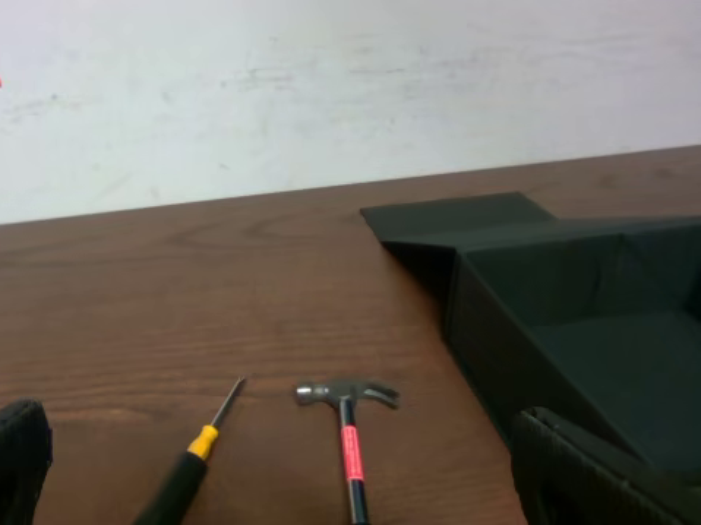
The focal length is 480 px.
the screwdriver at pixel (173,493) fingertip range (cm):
19.3
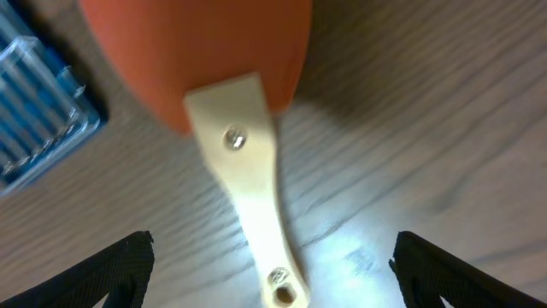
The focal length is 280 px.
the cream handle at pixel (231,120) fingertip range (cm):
5.8
